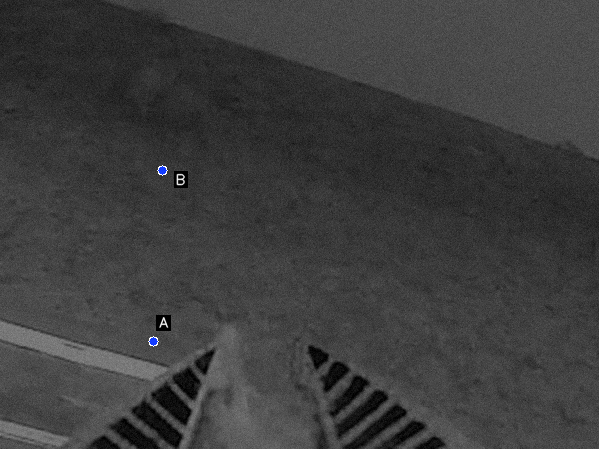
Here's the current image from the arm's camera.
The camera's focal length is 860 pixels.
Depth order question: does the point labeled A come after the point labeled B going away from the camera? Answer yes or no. No
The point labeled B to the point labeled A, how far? 9.5 cm
